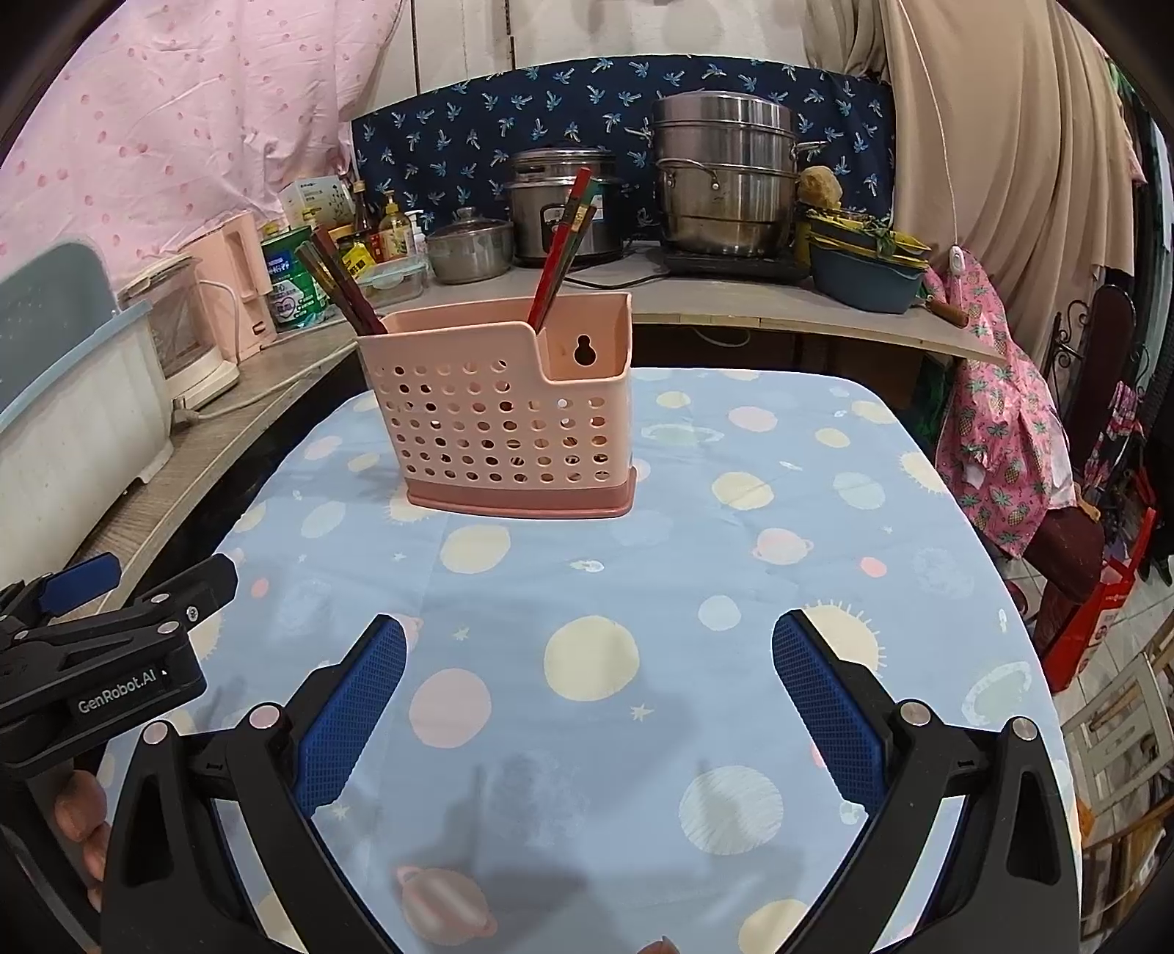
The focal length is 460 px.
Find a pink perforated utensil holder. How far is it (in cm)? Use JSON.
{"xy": [503, 419], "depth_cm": 28.7}
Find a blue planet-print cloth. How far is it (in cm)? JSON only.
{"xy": [588, 766], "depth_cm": 19.0}
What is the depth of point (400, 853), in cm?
15.2
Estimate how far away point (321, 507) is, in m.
0.360
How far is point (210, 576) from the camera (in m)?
0.123
